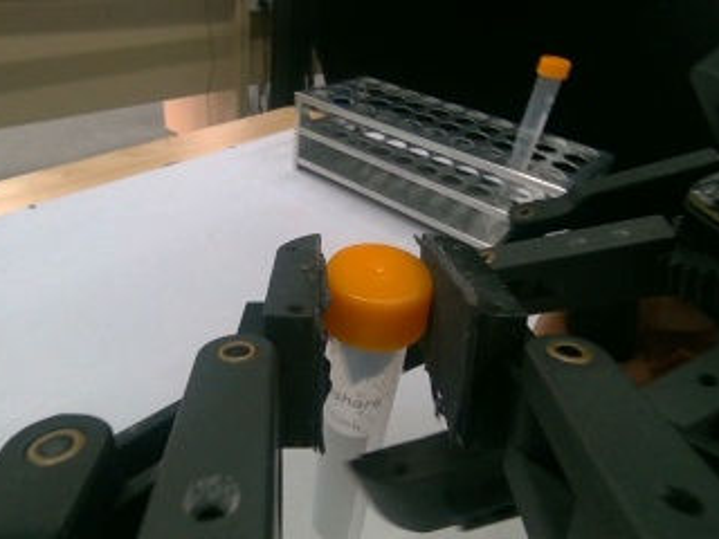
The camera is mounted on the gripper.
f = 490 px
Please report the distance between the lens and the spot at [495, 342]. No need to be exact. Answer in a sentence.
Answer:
The depth is 8 cm.
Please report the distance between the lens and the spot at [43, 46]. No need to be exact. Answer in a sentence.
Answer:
The depth is 125 cm.
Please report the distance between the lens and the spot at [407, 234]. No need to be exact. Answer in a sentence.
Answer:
The depth is 40 cm.
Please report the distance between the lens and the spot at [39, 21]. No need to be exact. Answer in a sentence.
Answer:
The depth is 121 cm.
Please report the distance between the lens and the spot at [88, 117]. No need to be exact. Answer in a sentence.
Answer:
The depth is 221 cm.
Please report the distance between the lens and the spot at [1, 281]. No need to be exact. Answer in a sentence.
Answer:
The depth is 29 cm.
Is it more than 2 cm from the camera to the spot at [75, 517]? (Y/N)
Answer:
Y
